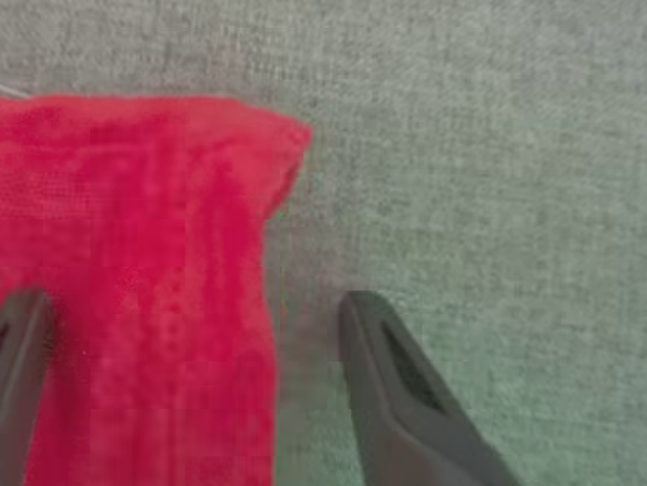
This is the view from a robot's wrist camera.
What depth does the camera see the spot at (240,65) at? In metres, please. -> Approx. 0.12 metres
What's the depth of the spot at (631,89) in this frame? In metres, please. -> Approx. 0.13 metres
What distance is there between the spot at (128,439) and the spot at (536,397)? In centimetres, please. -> Approx. 6 centimetres
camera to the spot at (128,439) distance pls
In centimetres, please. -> Approx. 10 centimetres
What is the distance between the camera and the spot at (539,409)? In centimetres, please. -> Approx. 13 centimetres
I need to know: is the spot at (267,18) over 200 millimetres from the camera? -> No
